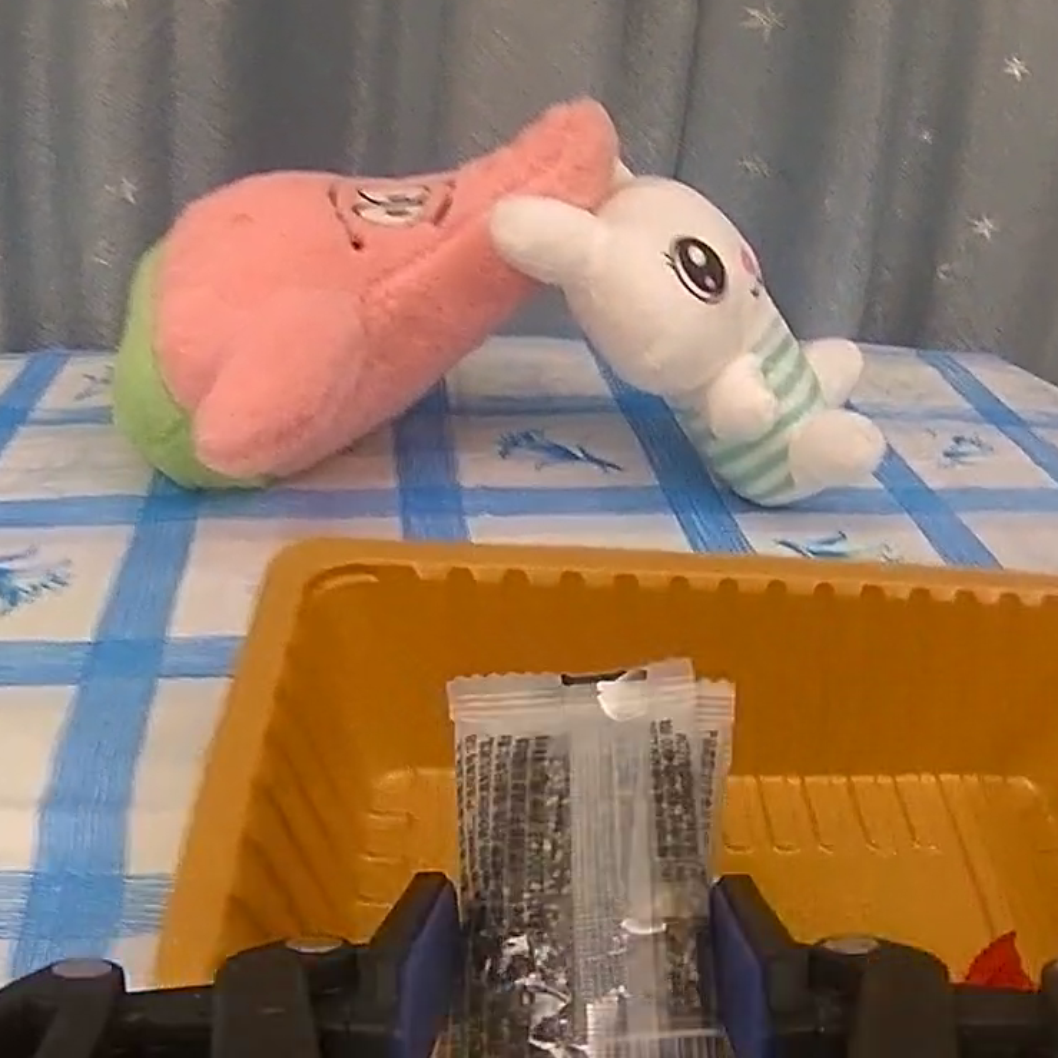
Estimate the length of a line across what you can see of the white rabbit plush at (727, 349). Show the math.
Real size ~ 16.1 cm
Endpoints: (591, 210), (859, 484)
Size in the image = sqrt((859 - 591)**2 + (484 - 210)**2) = 383 px
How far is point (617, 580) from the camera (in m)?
0.30
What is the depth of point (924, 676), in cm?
31.7
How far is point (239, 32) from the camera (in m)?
0.57
